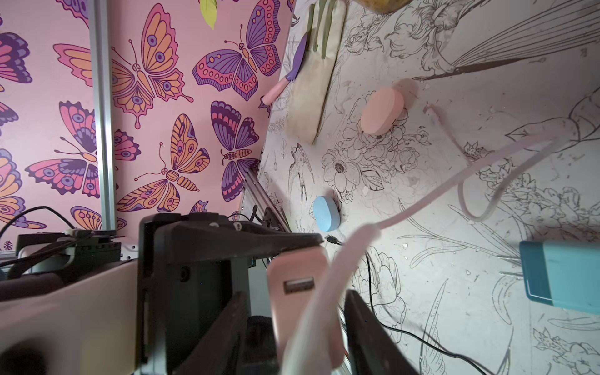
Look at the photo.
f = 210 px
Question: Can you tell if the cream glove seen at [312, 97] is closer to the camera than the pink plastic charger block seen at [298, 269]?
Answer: No

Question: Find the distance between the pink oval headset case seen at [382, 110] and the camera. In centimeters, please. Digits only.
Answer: 27.0

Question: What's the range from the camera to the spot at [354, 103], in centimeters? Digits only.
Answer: 34.4

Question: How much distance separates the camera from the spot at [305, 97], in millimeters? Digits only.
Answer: 443

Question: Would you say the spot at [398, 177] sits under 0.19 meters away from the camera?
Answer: No

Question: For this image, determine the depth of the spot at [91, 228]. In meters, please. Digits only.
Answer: 0.619

